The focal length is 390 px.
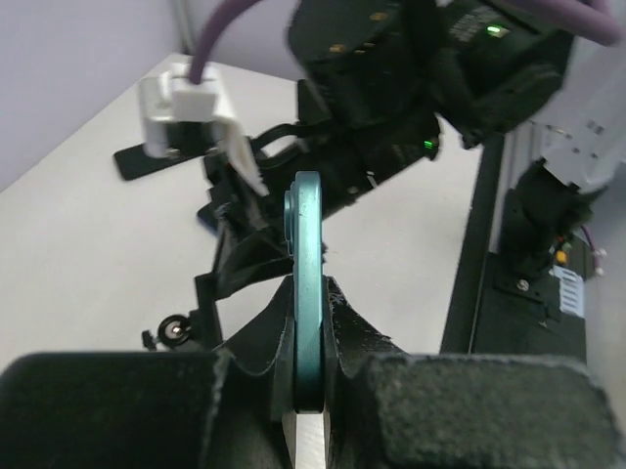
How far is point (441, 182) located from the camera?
64.1 centimetres

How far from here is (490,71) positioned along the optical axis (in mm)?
211

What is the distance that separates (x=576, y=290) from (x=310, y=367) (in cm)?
55.6

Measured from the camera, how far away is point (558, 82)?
0.213m

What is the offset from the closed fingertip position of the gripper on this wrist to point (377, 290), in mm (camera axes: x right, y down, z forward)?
(85, 50, 367)

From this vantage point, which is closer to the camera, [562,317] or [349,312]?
[349,312]

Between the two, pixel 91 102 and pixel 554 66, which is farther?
pixel 91 102

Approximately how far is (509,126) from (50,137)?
724 millimetres

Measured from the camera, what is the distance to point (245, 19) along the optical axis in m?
0.799

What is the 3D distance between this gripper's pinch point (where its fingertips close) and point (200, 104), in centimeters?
9.8

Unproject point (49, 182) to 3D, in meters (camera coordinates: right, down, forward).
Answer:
(-0.432, -0.095, 0.616)

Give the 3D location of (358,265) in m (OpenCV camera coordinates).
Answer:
(0.060, 0.035, 0.539)

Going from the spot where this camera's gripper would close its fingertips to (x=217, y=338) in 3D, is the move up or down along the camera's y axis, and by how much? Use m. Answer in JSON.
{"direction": "down", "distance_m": 0.056}

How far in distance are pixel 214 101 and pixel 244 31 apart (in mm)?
755

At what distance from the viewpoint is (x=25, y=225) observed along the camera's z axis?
1.849 ft

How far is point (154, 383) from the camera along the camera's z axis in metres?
0.032

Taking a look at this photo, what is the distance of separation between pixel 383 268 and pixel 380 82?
0.377 metres

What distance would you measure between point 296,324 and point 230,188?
0.485 ft

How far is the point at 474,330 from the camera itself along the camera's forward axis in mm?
485

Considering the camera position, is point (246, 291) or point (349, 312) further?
point (246, 291)

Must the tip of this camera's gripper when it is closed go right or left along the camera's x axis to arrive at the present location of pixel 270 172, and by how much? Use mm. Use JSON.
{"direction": "left", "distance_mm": 27}

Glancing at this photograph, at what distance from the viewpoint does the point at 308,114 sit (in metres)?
0.630

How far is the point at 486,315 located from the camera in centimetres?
49.5

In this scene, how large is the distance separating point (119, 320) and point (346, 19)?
1.479 feet

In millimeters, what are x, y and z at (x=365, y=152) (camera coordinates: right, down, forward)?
(30, -53, 233)

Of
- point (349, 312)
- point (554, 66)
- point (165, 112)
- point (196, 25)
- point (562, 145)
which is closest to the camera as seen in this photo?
point (349, 312)

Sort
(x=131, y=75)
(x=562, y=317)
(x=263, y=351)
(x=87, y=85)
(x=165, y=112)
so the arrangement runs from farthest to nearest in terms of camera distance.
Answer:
1. (x=131, y=75)
2. (x=87, y=85)
3. (x=562, y=317)
4. (x=165, y=112)
5. (x=263, y=351)
